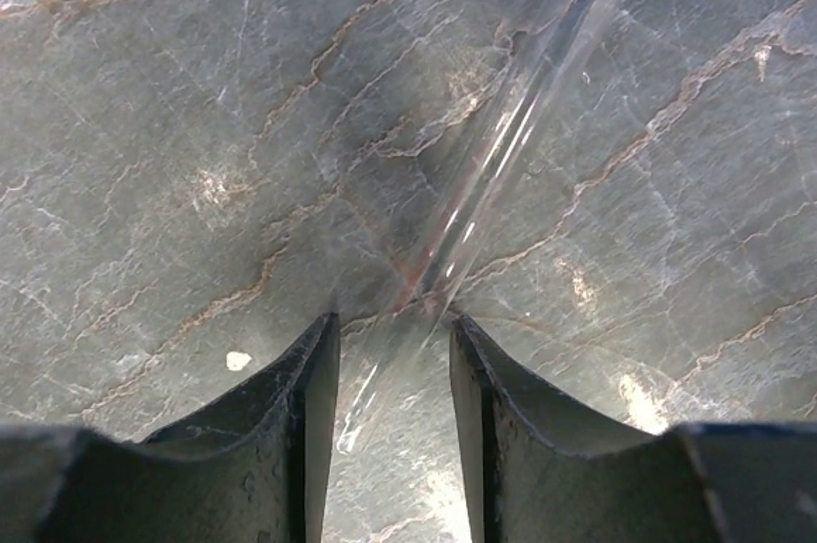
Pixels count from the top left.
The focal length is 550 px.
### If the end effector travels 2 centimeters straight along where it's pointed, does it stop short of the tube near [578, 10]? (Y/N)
Y.

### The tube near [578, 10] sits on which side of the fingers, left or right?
Right.

